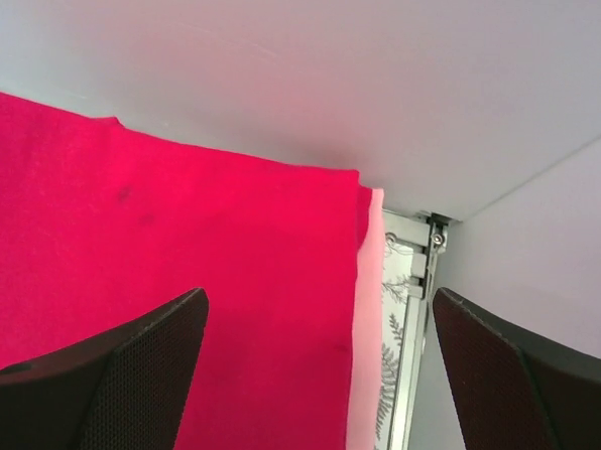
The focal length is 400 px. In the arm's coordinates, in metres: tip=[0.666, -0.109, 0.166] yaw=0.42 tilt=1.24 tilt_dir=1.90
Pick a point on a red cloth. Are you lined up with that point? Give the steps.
Red cloth: pixel (122, 218)
Spot straight below the gripper: (279, 332)
Error right in the image ≈ -0.101 m
Error up in the image ≈ 0.068 m
Image right, in the arm's axes = (cos(yaw), sin(yaw)) = (cos(0.42), sin(0.42)) = (0.913, 0.408)
Image up, in the arm's axes = (-sin(yaw), cos(yaw)) = (-0.408, 0.913)
Move = error right × image right + error up × image up = -0.101 × (0.913, 0.408) + 0.068 × (-0.408, 0.913) = (-0.120, 0.021) m
Target = tip + move = (0.666, -0.109) + (-0.120, 0.021) = (0.546, -0.088) m
Distance to move = √((-0.120)² + 0.021²) = 0.122 m
Lined up (within 0.02 m)? 0.122 ≥ 0.02, so no
